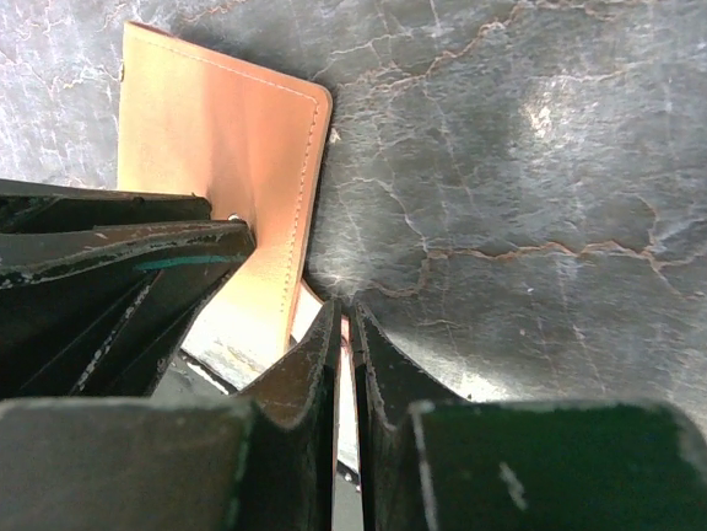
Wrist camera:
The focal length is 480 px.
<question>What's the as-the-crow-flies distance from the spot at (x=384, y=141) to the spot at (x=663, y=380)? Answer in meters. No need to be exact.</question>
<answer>Approximately 0.08 meters.</answer>
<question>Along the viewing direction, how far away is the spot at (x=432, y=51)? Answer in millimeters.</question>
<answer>Around 110 millimeters.</answer>
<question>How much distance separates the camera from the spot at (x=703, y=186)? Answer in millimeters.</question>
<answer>That's 86 millimeters.</answer>
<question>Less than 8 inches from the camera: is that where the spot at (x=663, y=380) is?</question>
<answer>yes</answer>
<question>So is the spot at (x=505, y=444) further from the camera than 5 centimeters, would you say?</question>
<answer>no</answer>
